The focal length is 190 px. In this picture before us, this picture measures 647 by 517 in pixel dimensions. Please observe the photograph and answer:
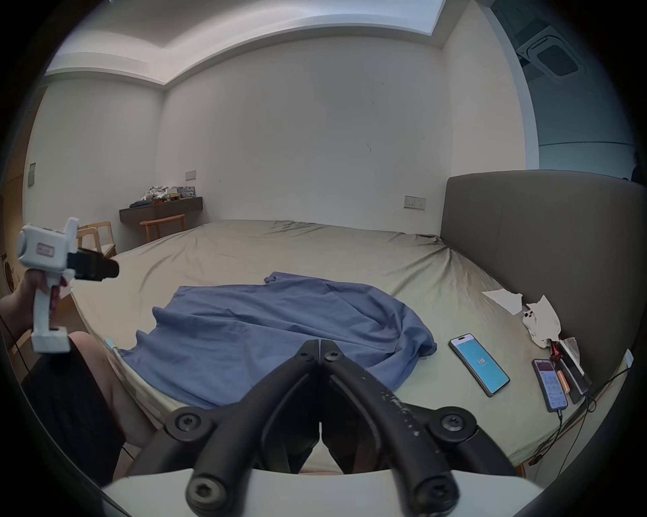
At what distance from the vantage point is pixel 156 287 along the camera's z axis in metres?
0.470

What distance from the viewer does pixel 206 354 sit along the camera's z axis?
28.6cm

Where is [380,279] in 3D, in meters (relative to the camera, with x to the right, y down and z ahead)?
(0.197, 0.069, 0.634)

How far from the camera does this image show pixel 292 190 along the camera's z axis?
1.480 meters

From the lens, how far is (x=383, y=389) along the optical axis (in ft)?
0.199

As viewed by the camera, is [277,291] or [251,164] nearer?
[277,291]

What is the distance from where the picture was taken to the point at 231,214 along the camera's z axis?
5.402 feet

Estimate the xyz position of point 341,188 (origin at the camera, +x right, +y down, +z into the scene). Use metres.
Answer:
(0.137, -0.547, 1.412)

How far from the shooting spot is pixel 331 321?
1.357ft

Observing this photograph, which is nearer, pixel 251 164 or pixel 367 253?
pixel 367 253

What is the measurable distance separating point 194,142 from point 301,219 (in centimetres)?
146.1

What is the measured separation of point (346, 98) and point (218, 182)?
136.0 centimetres

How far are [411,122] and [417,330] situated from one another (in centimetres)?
153.5

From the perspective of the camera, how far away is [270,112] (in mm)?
1273

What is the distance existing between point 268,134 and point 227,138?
42.7 centimetres

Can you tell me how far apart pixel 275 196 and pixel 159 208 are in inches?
40.68

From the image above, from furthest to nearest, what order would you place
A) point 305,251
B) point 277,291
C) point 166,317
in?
point 305,251 > point 277,291 > point 166,317

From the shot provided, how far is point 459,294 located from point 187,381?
75.3 centimetres

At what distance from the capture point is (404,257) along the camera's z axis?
0.854 meters

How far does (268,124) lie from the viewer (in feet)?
4.305

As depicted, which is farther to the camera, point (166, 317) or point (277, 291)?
point (277, 291)

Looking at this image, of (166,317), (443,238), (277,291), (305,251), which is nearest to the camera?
(166,317)

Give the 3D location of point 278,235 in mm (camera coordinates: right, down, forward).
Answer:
(-271, -140, 1126)
